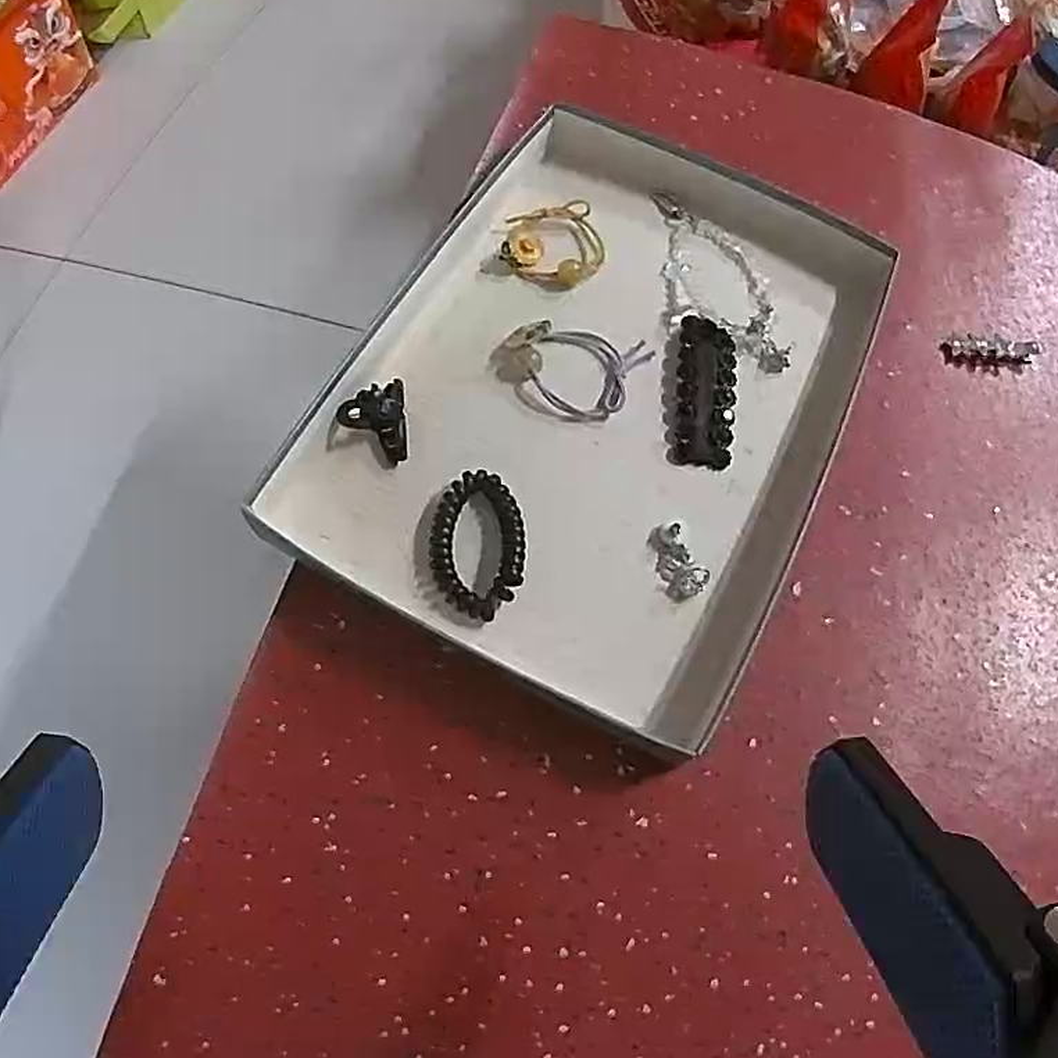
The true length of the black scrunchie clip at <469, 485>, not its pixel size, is 65 mm.
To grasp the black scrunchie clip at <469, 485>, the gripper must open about 41 mm.
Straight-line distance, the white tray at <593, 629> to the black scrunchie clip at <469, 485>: 82 mm.
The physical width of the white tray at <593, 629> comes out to 217 mm.
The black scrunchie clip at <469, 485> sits 373 mm from the camera.
